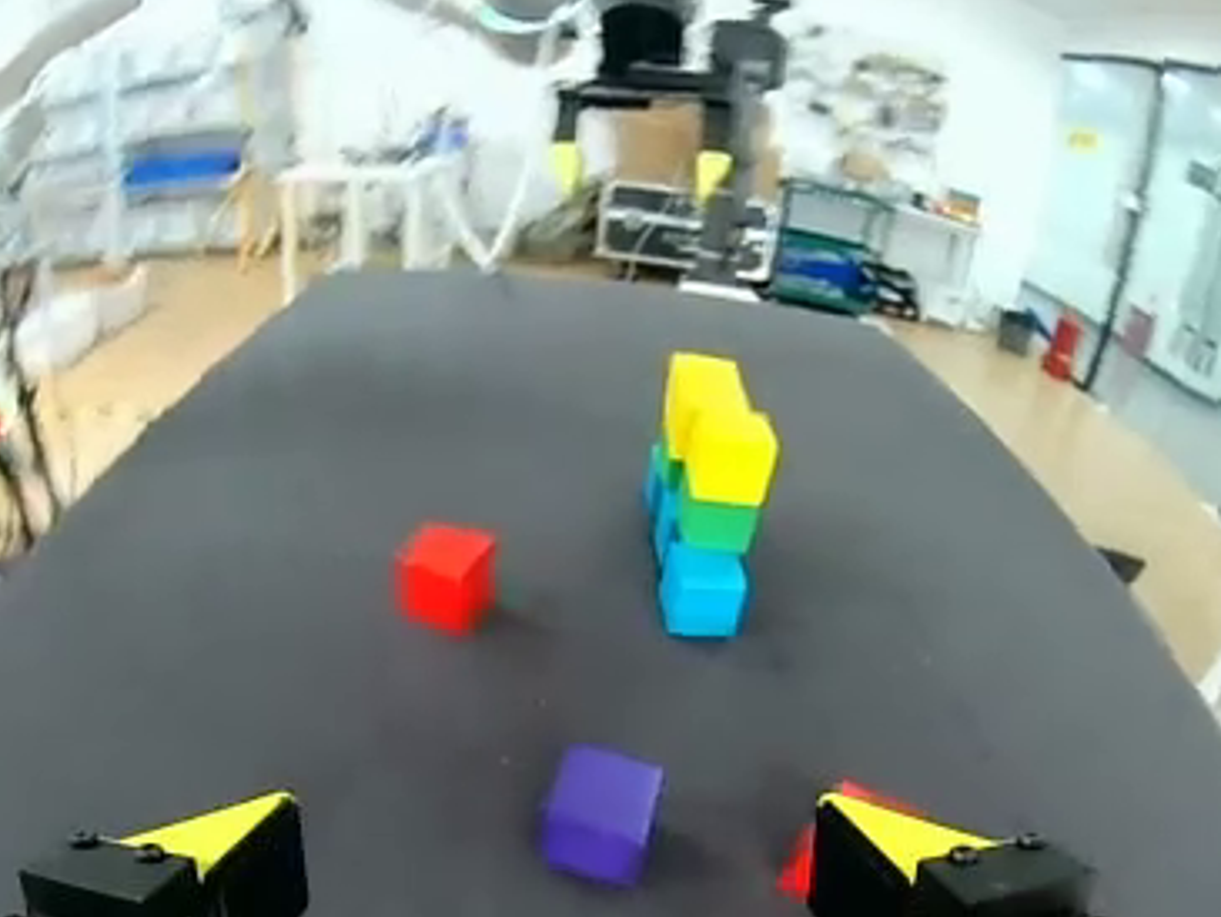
[request] dist the yellow cube at pixel x=737, y=440 to the red cube at pixel x=446, y=563? Use a full sentence.
[reply] The yellow cube at pixel x=737, y=440 and the red cube at pixel x=446, y=563 sit about 12.6 cm from each other.
[request] Tell me how wide the red cube at pixel x=446, y=563 is. Use a full sentence.
[reply] Side to side, the width of the red cube at pixel x=446, y=563 is about 3.9 cm.
[request] Quick check: width of the yellow cube at pixel x=737, y=440? Use a full sentence.
[reply] The yellow cube at pixel x=737, y=440 is approximately 3.7 cm in width.
[request] Who is nearer to the camera, the purple cube at pixel x=603, y=808 or the yellow cube at pixel x=737, y=440? Use a full sentence.
[reply] Between the purple cube at pixel x=603, y=808 and the yellow cube at pixel x=737, y=440, the one closer to the camera is the purple cube.
